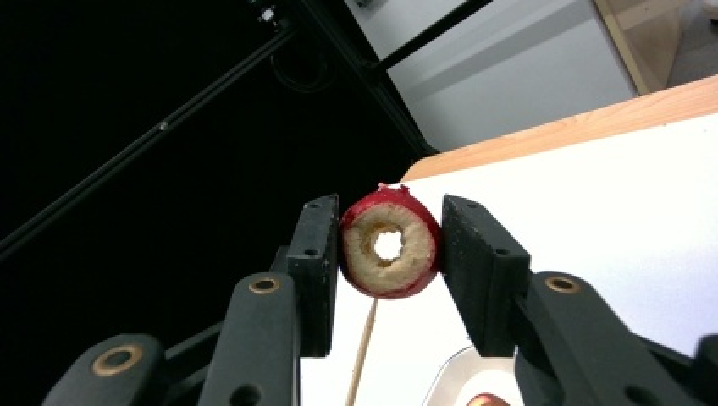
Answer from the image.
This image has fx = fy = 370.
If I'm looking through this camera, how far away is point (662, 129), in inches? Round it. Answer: 12 inches
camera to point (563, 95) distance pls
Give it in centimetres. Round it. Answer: 142 centimetres
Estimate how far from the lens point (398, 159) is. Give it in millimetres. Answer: 1612 millimetres
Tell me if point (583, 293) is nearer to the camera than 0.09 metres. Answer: Yep
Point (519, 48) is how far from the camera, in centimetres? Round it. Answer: 141 centimetres
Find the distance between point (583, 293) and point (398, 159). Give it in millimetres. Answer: 1568 millimetres
